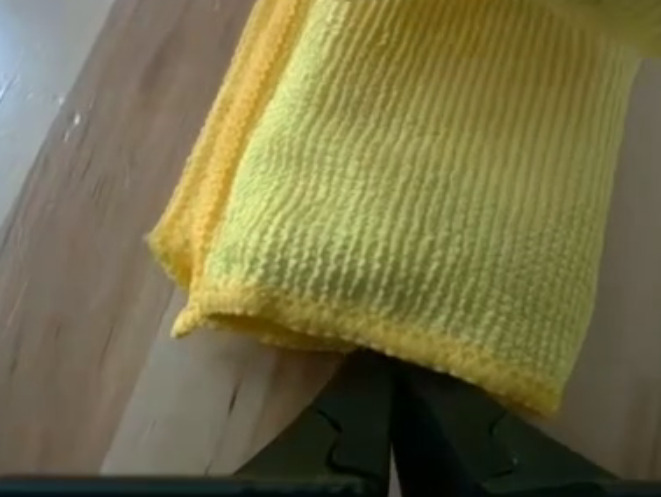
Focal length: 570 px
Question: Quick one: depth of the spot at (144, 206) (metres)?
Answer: The spot at (144, 206) sits about 0.124 m away.

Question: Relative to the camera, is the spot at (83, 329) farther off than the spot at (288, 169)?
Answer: Yes

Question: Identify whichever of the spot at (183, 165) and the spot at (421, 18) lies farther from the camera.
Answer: The spot at (183, 165) lies farther out.

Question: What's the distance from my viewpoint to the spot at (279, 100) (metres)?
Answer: 0.105 m.

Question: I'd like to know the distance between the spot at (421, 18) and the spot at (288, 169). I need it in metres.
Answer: Close to 0.036 m.

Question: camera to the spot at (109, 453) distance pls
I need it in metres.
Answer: The camera is 0.110 m from the spot at (109, 453).

